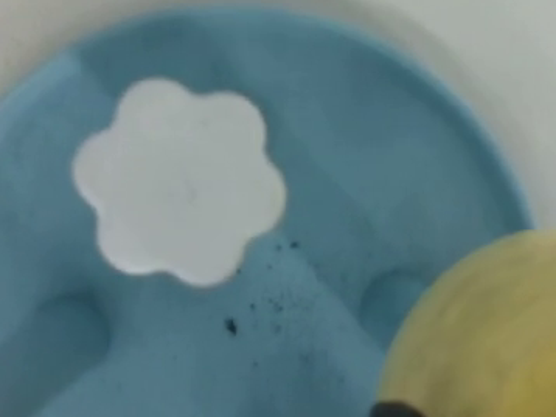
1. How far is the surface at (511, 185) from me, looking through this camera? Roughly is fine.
From where the picture was taken, the surface at (511, 185) is about 298 mm away.
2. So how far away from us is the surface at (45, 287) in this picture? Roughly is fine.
The estimated depth of the surface at (45, 287) from the camera is 299 mm.
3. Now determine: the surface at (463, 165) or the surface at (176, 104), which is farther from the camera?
Between the surface at (463, 165) and the surface at (176, 104), the object deeper in the scene is the surface at (463, 165).
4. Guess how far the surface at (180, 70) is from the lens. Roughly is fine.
In this image, the depth of the surface at (180, 70) is roughly 296 mm.
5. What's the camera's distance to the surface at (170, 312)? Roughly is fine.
Measured from the camera, the surface at (170, 312) is 301 mm away.
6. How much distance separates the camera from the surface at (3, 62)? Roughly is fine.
The distance from the camera to the surface at (3, 62) is 300 mm.
